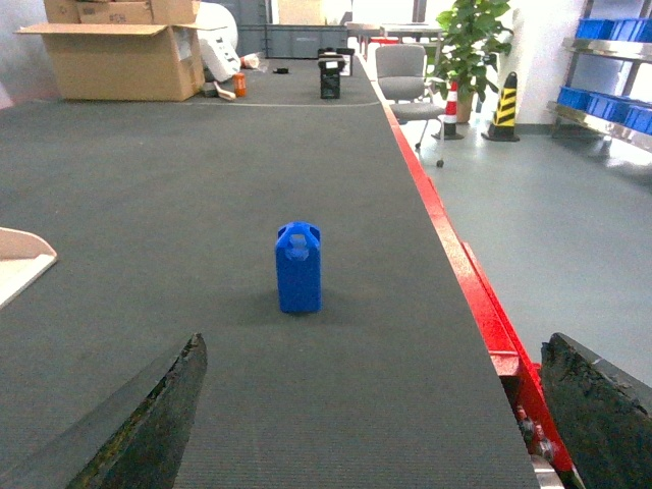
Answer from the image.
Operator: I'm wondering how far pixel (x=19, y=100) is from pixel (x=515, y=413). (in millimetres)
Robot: Approximately 1826 millimetres
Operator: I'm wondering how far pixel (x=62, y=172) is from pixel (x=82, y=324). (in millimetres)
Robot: Approximately 567 millimetres
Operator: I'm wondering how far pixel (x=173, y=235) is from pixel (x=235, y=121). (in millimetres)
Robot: Approximately 724 millimetres
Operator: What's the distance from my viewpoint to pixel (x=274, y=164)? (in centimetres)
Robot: Approximately 90.1 centimetres
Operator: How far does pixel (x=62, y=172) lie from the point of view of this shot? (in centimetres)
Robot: Approximately 84.2 centimetres
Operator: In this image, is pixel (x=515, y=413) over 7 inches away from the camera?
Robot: Yes
